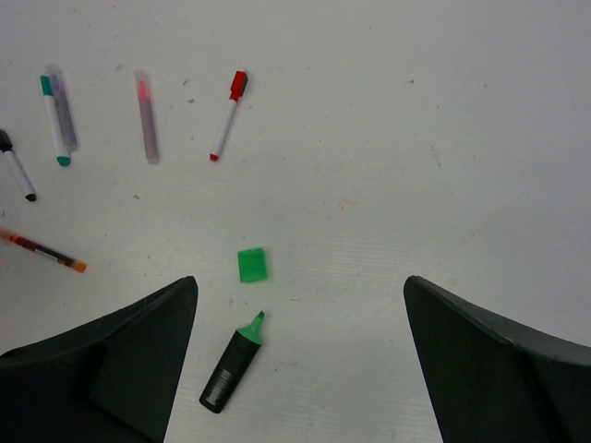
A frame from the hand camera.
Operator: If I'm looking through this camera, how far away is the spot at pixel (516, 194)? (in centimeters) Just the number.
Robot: 35
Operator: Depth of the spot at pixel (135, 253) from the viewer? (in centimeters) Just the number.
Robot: 38
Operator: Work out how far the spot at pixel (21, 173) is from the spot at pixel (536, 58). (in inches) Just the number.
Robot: 23
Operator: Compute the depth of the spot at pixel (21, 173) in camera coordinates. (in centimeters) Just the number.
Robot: 41
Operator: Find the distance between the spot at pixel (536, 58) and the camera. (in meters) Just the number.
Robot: 0.38
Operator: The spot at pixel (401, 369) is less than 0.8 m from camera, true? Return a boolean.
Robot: True
